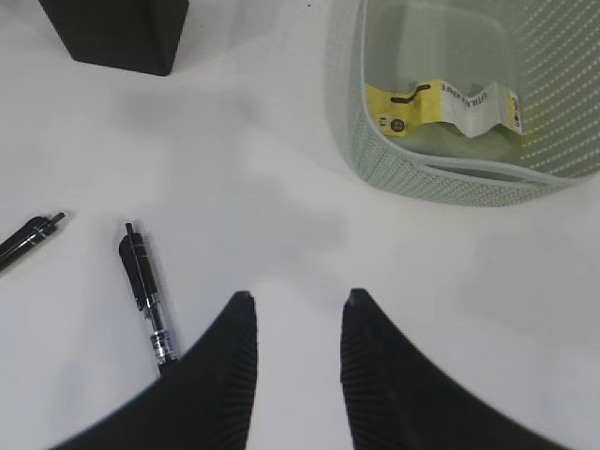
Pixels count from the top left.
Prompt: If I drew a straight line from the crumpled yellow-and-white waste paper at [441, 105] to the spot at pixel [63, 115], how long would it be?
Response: About 0.269 metres

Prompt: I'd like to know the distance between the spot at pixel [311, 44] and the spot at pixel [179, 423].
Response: About 0.344 metres

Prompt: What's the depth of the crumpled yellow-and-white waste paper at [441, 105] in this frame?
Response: About 0.327 metres

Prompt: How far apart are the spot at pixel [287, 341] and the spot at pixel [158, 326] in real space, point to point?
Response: About 0.081 metres

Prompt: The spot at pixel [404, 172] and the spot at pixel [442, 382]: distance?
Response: About 0.202 metres

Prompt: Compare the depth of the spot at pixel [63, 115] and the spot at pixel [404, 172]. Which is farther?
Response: The spot at pixel [63, 115]

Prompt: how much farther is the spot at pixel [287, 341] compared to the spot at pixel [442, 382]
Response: About 0.221 metres

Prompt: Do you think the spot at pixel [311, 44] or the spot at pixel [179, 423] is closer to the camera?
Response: The spot at pixel [179, 423]

